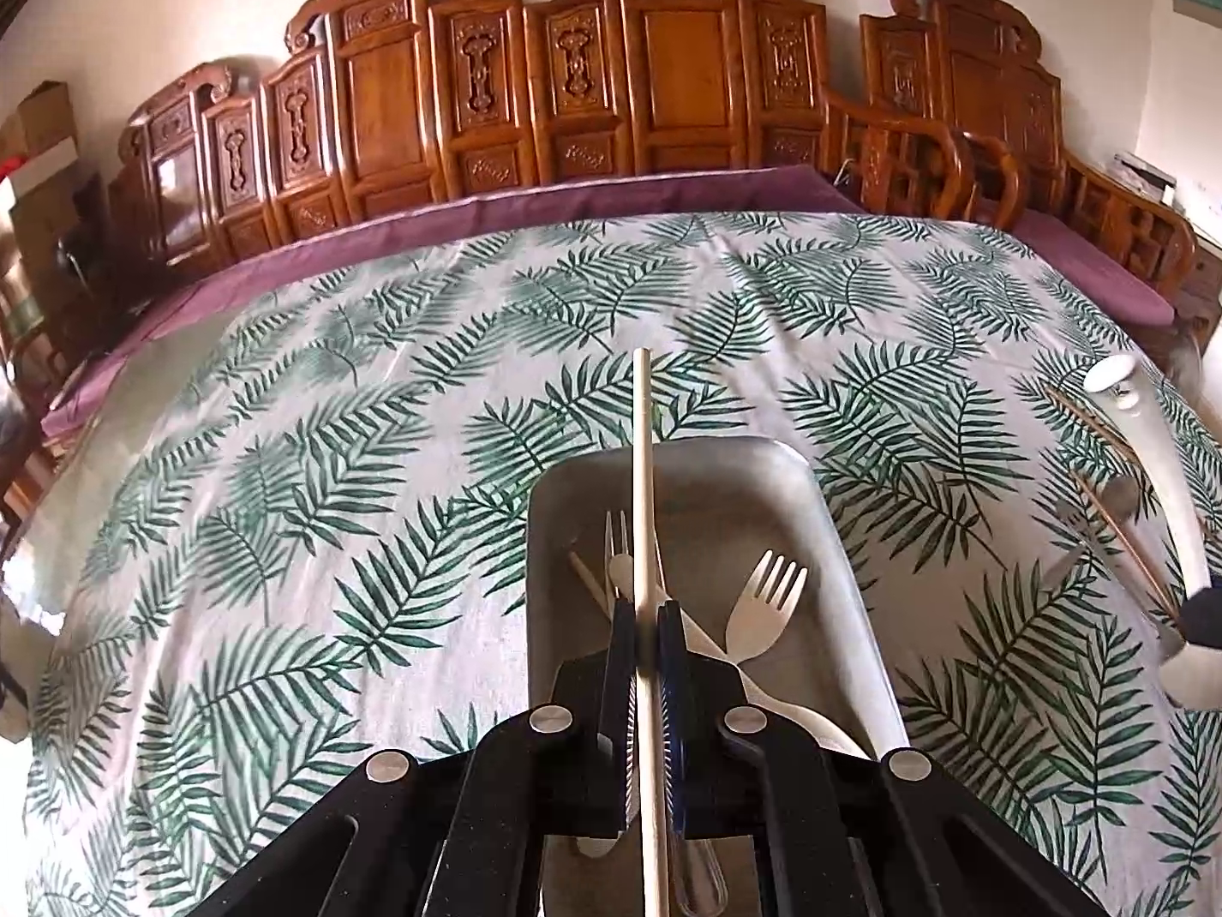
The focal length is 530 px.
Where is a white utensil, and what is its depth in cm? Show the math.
Location: (764, 608)
Edges: (738, 598), (787, 623)
Size in pixels = √((787 - 738)² + (623 - 598)²) = 55 px
Real size ≈ 2.5 cm
Distance = focal length × real size / size in pixels = 530 × 2.5 / 55 = 24.1 cm
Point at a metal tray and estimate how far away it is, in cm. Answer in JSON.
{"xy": [735, 500], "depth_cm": 25.6}
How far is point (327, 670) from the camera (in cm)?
22.0
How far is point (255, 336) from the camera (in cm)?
46.2
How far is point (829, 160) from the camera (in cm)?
102.7
